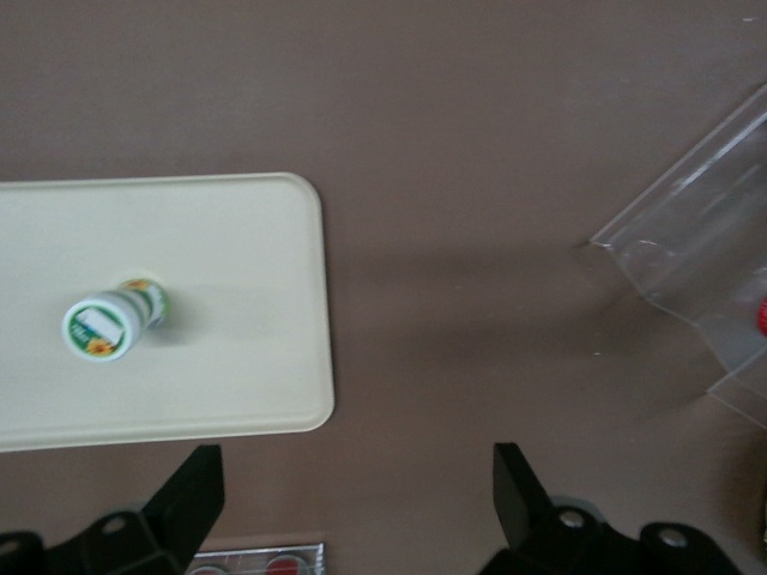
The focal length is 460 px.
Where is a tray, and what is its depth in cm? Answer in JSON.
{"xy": [265, 370], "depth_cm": 48.1}
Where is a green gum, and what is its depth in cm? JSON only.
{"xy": [115, 319], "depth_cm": 37.5}
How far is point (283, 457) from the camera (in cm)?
50.9
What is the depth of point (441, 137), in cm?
43.7
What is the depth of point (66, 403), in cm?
47.4
